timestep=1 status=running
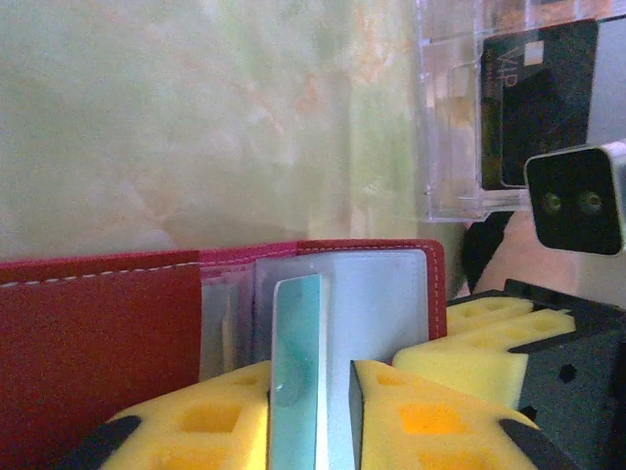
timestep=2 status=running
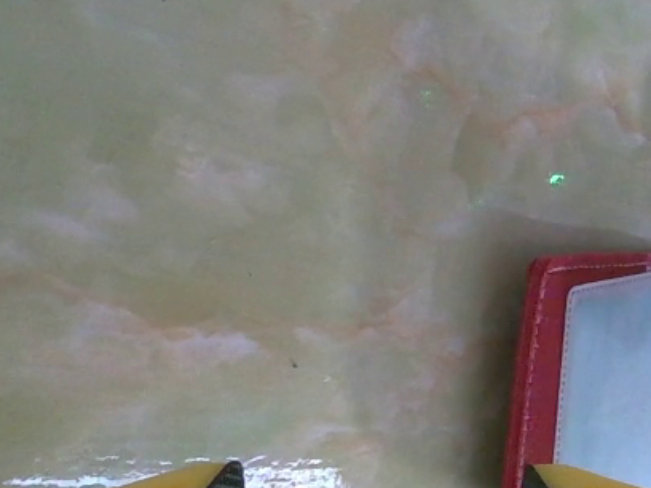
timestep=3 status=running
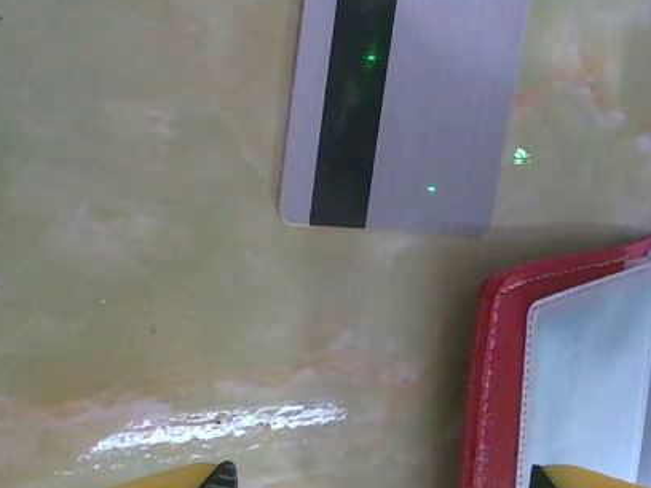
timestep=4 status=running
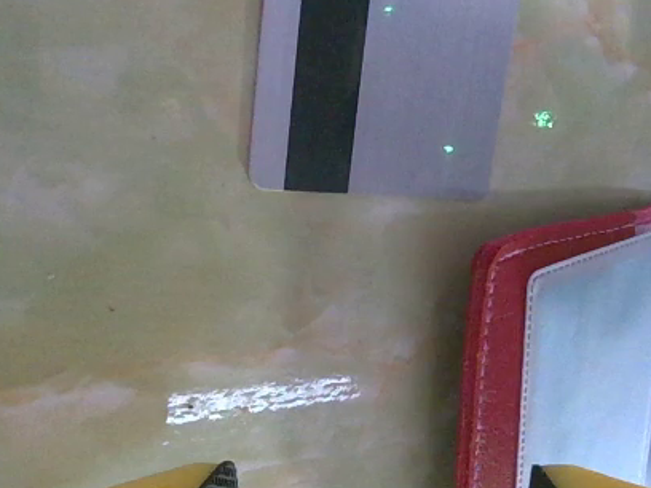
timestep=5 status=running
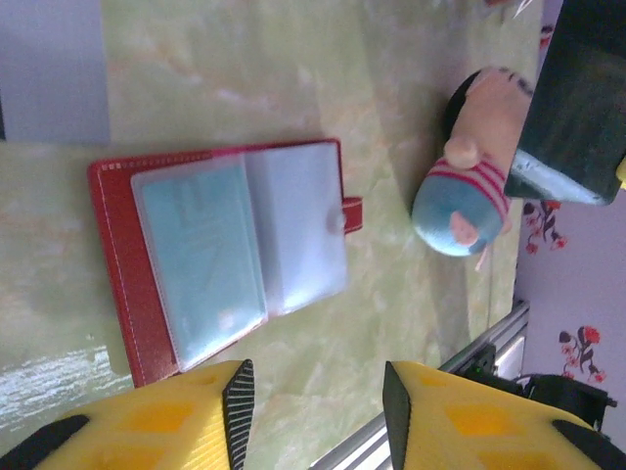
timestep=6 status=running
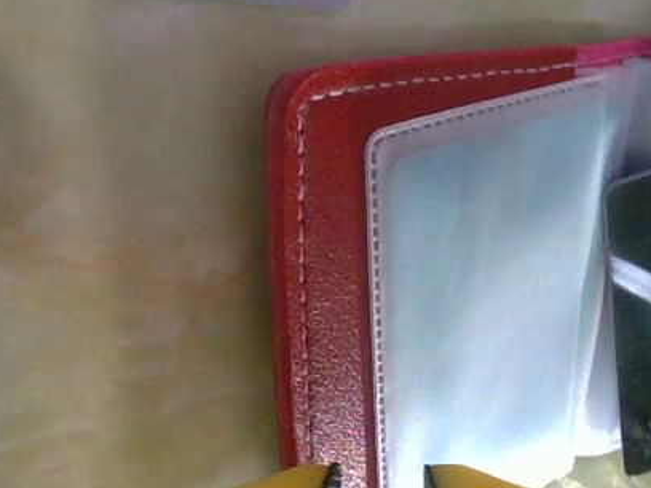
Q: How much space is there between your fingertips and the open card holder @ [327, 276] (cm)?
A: About 3 cm.
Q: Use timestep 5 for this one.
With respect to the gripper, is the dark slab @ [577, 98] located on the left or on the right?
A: Right.
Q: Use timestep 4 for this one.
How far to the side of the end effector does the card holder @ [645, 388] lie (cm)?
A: Right 7 cm.
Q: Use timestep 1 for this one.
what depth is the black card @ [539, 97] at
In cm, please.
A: About 21 cm.
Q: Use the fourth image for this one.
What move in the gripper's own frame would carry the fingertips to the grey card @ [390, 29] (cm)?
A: Right 0 cm, up 5 cm and forward 5 cm.
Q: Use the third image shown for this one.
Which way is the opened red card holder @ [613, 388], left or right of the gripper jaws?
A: Right.
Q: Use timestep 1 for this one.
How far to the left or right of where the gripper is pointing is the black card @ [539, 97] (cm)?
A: Right 12 cm.
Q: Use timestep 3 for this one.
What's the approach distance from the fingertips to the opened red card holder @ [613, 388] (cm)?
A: About 6 cm.
